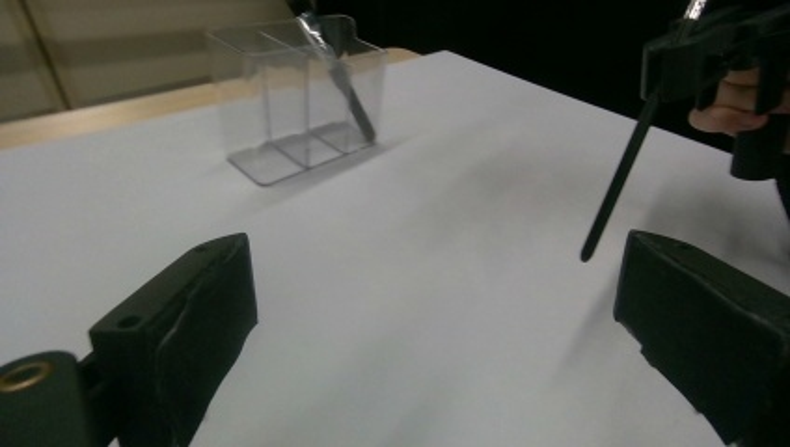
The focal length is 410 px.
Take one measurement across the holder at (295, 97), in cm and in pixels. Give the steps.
Actual span: about 13.2 cm
Edges: (220, 109), (382, 89)
Span in the image = sqrt((382 - 220)^2 + (109 - 89)^2) = 163 px
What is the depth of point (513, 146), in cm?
41.3
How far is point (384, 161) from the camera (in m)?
0.362
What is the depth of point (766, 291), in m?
0.066
